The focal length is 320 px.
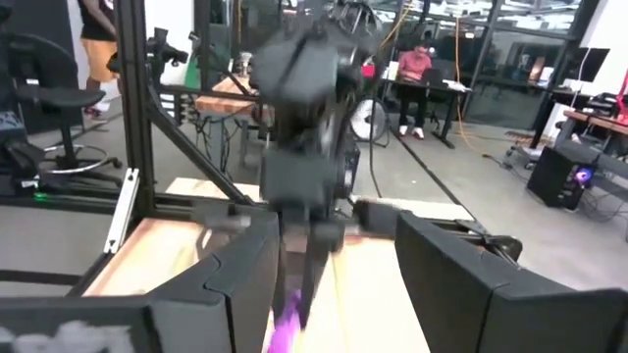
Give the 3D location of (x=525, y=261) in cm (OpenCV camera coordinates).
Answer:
(146.8, 60.9, 217.5)

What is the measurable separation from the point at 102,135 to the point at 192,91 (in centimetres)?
193.1

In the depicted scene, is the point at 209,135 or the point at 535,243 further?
the point at 535,243

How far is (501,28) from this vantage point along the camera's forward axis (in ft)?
14.698

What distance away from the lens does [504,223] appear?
8.681ft

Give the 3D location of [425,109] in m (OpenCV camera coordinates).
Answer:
(1.656, -0.934, 4.666)

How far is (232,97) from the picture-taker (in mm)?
1657

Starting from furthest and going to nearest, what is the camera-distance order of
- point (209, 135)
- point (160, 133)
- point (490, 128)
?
point (490, 128) > point (209, 135) > point (160, 133)

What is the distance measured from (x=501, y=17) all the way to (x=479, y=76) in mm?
829

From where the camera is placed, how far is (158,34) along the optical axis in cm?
159.5

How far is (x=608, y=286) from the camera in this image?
79.83 inches

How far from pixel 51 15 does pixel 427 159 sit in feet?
13.025

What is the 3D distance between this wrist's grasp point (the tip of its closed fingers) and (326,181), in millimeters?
137

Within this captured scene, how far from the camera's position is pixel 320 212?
258 mm

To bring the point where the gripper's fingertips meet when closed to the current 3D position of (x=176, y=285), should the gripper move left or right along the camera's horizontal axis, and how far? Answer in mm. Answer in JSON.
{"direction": "left", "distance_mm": 36}

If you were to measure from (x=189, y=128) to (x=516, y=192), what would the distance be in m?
3.212

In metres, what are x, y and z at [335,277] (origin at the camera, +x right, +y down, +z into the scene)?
(0.040, 0.181, 0.553)

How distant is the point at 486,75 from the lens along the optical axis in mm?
4710

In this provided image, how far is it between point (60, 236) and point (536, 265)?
101.47 inches

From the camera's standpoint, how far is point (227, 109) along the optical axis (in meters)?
1.587

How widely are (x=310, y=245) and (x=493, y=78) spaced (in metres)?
5.428

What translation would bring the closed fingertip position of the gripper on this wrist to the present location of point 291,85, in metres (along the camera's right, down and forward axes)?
(-0.025, -0.079, 0.112)

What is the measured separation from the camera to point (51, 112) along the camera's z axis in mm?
1922

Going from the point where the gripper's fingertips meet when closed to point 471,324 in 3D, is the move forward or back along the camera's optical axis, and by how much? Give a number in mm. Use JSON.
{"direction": "back", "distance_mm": 44}

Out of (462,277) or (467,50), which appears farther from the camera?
(467,50)

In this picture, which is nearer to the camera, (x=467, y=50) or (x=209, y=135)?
(x=209, y=135)

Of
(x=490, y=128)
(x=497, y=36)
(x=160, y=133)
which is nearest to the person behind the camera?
(x=160, y=133)
